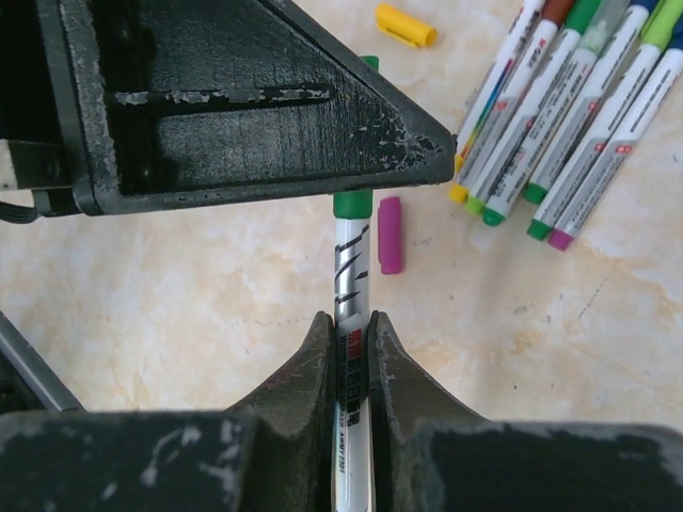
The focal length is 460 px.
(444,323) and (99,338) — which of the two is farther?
(99,338)

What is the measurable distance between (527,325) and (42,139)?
0.199m

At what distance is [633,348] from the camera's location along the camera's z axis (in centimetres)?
19.2

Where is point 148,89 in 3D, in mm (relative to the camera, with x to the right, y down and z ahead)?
(-43, -38, 107)

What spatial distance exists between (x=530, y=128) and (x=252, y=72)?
0.161 m

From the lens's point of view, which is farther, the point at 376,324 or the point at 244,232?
the point at 244,232

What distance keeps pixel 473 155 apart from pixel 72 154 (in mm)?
182

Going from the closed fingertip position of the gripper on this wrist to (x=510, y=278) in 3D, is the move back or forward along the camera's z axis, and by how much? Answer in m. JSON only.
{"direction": "forward", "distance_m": 0.073}

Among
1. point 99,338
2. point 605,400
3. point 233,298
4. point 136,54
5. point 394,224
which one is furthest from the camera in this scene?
point 99,338

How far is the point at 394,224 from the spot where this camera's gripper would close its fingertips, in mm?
110

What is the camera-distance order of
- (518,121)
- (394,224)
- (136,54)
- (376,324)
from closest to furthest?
(136,54)
(376,324)
(518,121)
(394,224)

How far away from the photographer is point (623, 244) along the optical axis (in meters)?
0.200

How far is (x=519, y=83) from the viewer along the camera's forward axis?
0.740 ft

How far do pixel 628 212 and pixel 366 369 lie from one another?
0.157 m

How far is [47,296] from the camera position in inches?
16.43

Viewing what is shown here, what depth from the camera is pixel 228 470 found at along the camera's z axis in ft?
0.105

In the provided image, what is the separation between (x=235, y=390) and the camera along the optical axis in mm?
297

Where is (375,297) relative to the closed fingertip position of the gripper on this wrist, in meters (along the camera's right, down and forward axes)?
(0.013, 0.001, 0.109)

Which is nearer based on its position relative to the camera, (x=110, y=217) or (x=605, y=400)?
(x=605, y=400)

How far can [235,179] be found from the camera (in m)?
0.112

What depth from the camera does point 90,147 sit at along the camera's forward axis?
0.099 m

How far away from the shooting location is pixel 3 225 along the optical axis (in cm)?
47.6

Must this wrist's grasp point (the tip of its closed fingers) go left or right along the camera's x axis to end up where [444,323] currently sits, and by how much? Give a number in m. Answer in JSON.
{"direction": "right", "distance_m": 0.048}

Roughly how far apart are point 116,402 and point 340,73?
330 millimetres

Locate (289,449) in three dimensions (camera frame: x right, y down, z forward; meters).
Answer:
(-0.005, 0.019, 0.044)

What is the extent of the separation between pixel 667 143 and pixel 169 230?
0.316m

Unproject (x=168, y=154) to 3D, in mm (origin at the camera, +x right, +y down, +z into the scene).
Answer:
(-40, -24, 110)
